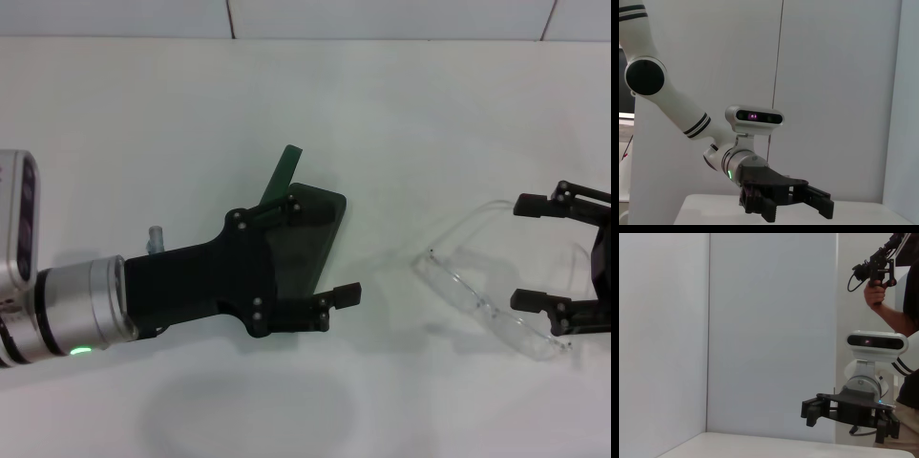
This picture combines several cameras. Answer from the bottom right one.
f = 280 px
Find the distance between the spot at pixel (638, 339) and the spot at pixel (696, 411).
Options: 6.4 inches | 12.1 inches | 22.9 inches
12.1 inches
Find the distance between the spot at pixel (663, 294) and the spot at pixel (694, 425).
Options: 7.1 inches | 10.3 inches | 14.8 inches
14.8 inches
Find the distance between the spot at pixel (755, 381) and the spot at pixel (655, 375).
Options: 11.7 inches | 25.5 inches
11.7 inches
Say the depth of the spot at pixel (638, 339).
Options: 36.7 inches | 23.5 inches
23.5 inches
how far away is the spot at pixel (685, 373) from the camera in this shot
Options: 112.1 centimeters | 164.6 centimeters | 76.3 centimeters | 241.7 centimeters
76.3 centimeters
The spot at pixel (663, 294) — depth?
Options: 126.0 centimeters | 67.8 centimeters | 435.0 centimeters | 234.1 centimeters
67.8 centimeters
